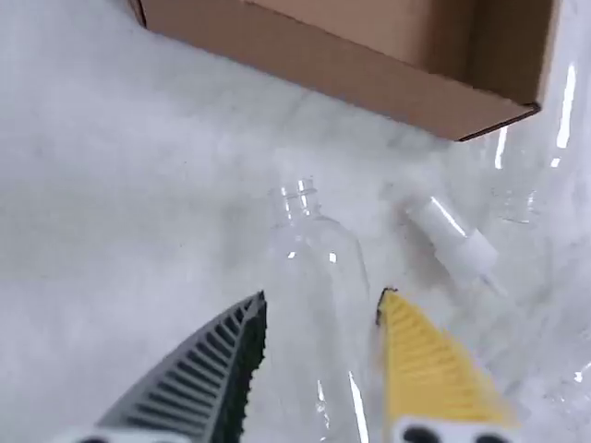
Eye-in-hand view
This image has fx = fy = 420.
**Question:** what is distance of point <560, 195> to the camera
(A) 23 centimeters
(B) 14 centimeters
(C) 58 centimeters
(D) 36 centimeters
**Answer:** (A)

**Question:** Which sits in front relative to the camera, point <445, 286> or point <59, 99>?
(A) point <445, 286>
(B) point <59, 99>
**Answer:** (B)

**Question:** Could you estimate how much farther point <420, 202> is from the camera than point <66, 222>?
(A) 3 centimeters
(B) 6 centimeters
(C) 1 centimeter
(D) 2 centimeters
**Answer:** (A)

**Question:** So how far is point <59, 99> from point <201, 207>?
(A) 1 centimeter
(B) 2 centimeters
(C) 7 centimeters
(D) 4 centimeters
**Answer:** (C)

**Question:** Determine whether point <201, 207> is positioned at a distance of less than 44 centimeters from the camera.
(A) No
(B) Yes
**Answer:** (B)

**Question:** Quick one: depth of point <485, 271>?
(A) 19 centimeters
(B) 12 centimeters
(C) 46 centimeters
(D) 30 centimeters
**Answer:** (A)

